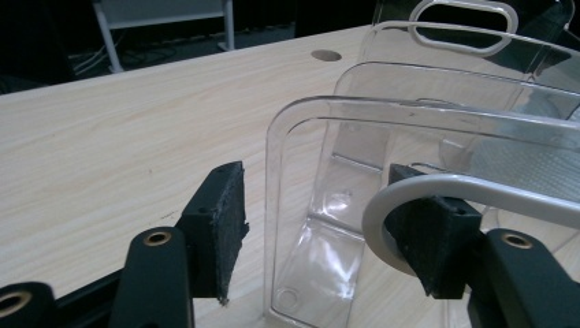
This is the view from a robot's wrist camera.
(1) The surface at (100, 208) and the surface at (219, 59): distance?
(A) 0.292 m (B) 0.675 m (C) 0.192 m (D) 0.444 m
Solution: A
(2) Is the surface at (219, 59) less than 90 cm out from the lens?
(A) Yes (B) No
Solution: A
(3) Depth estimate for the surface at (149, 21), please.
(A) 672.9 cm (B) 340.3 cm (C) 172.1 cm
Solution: C
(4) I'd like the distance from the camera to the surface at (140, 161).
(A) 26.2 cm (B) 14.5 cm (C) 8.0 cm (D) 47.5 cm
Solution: A
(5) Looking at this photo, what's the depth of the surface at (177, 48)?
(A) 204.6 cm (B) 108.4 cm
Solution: A
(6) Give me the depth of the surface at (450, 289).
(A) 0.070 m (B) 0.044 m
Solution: A
